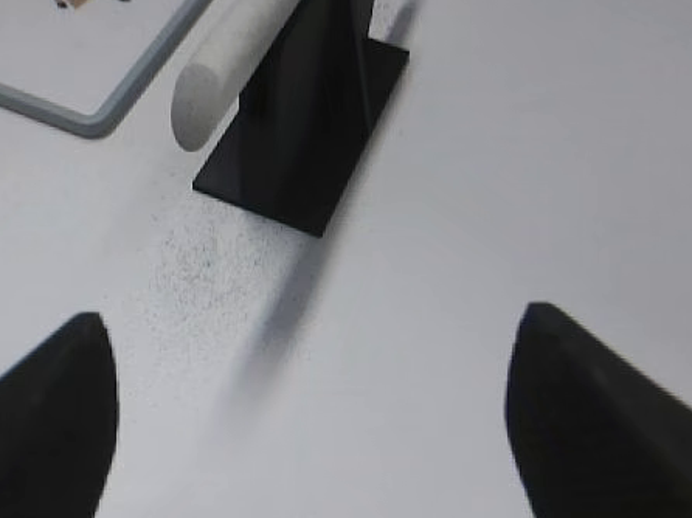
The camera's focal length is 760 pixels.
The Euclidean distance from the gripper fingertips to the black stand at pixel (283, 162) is 27.4 cm.
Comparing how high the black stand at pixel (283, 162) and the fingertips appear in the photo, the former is higher.
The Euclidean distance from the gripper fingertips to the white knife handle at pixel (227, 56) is 17.9 cm.
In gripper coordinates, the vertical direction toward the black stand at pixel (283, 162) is down.
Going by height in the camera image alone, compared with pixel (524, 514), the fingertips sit higher.
